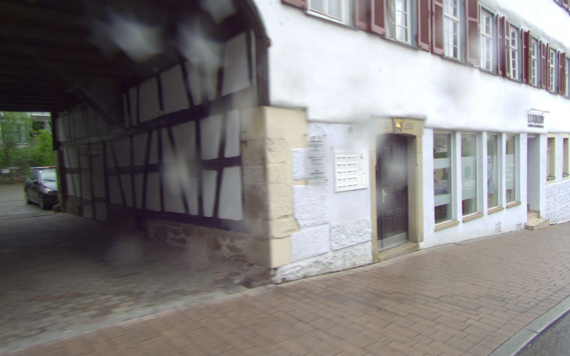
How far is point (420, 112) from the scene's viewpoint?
751 centimetres

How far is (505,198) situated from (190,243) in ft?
28.9

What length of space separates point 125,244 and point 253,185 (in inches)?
153

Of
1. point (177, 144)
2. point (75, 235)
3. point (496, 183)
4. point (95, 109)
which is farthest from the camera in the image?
point (496, 183)

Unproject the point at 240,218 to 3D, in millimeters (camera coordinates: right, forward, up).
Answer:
(-673, 5811, -593)

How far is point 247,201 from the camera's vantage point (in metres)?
5.43

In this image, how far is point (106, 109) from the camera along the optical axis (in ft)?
30.1

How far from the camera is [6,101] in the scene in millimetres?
10948

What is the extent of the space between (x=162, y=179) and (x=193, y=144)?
57.0 inches

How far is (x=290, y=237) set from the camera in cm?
534

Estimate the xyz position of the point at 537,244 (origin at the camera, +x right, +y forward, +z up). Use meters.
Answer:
(5.83, 8.77, -1.47)

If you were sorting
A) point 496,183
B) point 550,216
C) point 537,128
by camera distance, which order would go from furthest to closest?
point 550,216 > point 537,128 > point 496,183

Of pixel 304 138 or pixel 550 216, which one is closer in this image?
pixel 304 138

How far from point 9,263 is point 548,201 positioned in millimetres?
15625

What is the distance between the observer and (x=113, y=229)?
9460 mm

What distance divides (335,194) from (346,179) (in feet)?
1.09

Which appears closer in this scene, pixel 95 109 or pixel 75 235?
pixel 75 235

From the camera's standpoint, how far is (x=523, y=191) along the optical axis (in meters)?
11.7

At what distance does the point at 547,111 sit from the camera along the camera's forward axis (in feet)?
42.4

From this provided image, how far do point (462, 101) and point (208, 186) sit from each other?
20.0ft

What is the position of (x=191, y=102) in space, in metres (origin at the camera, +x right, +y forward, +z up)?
(-1.65, 6.78, 1.27)

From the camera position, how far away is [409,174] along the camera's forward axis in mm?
7712

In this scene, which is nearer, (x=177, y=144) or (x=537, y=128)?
(x=177, y=144)
